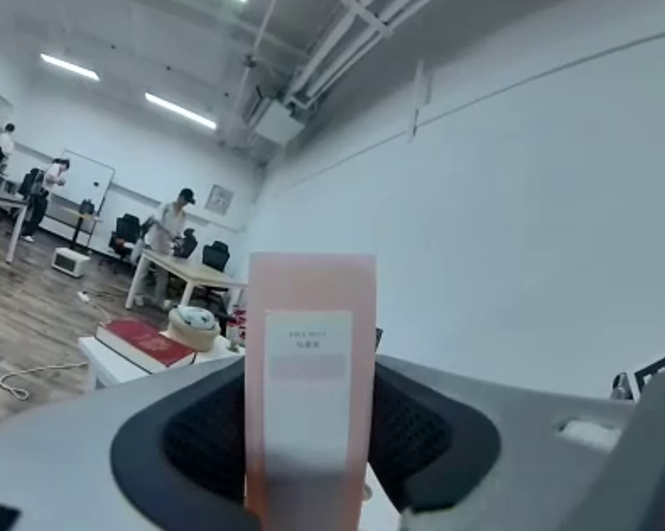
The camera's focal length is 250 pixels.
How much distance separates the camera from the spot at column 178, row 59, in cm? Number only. 286.9
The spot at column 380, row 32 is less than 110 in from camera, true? Yes.
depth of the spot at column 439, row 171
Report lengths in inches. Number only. 46.1
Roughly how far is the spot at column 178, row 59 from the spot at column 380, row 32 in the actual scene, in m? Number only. 3.670
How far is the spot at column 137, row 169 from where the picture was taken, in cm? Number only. 422.1
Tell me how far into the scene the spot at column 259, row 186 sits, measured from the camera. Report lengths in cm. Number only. 575.6
